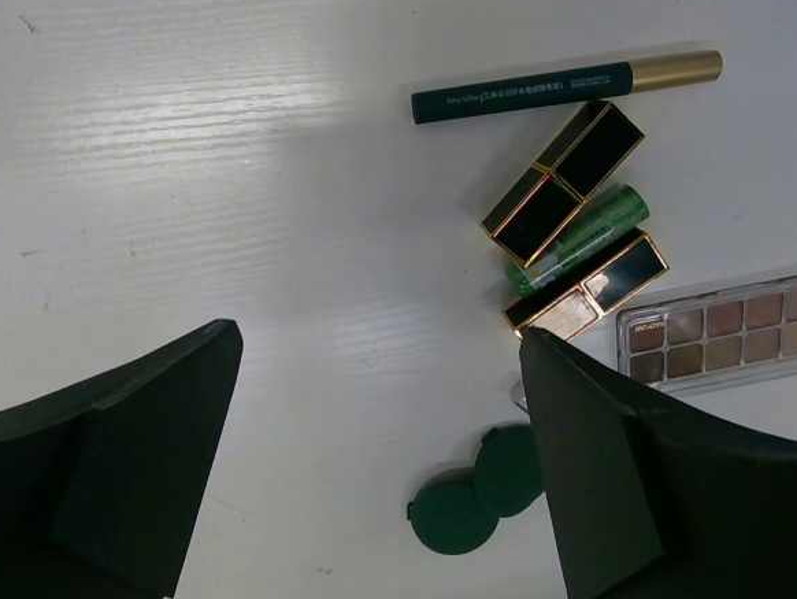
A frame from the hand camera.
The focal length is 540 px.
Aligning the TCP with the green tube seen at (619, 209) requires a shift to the right.
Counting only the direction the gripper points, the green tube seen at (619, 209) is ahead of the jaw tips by 3.6 inches.
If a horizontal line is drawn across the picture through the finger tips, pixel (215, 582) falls below it.
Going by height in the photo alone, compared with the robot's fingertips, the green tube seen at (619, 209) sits higher.
